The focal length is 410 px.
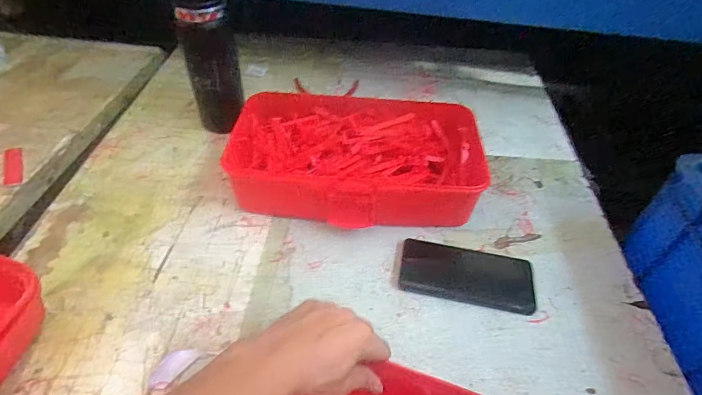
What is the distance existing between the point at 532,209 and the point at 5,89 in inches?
37.47

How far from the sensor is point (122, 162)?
659 millimetres

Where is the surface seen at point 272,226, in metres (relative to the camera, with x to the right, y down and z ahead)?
(-0.110, 0.040, 0.574)

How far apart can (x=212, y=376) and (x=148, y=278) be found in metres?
0.29

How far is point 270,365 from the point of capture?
0.30 m

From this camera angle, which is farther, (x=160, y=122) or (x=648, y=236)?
(x=160, y=122)

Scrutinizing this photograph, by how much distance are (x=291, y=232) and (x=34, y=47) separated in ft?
2.39

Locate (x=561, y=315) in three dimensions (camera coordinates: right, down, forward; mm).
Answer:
(252, 141, 492)

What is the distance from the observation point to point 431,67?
3.091 ft

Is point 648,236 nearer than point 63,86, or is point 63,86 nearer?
point 648,236

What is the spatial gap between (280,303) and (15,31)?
80.5 cm

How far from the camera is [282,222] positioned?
0.58 meters

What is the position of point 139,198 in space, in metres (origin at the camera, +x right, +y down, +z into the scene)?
(-0.313, 0.001, 0.605)

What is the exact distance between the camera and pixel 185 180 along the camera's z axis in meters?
0.64

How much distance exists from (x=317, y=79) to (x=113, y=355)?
2.054ft

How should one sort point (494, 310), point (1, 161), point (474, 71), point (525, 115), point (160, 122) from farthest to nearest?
point (474, 71) > point (525, 115) > point (160, 122) > point (1, 161) > point (494, 310)

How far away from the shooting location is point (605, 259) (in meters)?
0.56

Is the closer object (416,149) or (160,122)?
(416,149)

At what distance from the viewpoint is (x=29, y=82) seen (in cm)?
78.4

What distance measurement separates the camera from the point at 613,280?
53.6 cm

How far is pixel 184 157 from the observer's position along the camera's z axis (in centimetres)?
67.3

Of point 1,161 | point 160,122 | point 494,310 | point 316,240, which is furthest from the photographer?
point 160,122

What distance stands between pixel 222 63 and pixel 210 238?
0.29 meters
